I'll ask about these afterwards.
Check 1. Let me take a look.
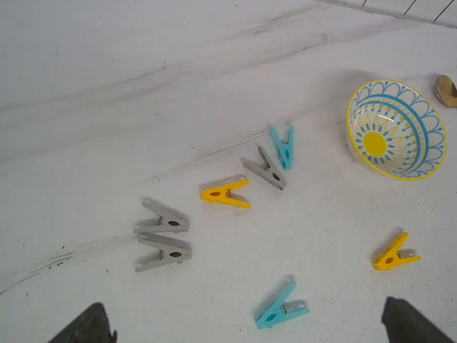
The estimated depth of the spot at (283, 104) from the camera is 0.37m.
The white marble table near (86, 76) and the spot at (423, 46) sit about 0.50m from each other.
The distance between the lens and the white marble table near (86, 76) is 0.35m.
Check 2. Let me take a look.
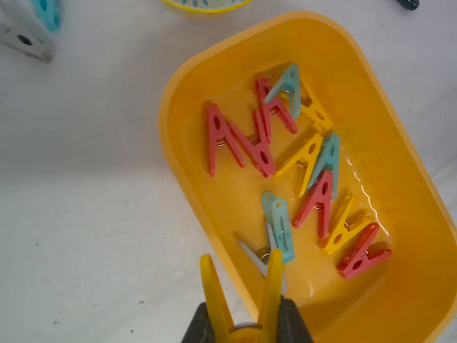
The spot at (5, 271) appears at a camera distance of 0.21m.
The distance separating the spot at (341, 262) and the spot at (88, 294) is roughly 0.21m.
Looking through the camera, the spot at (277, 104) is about 0.24m away.
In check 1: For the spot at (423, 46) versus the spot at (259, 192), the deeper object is the spot at (423, 46).
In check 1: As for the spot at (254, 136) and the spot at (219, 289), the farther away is the spot at (254, 136).
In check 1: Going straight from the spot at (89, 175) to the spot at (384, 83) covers 0.36m.
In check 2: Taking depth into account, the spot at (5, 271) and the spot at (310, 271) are 0.23m apart.
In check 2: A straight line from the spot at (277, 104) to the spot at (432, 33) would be 0.21m long.
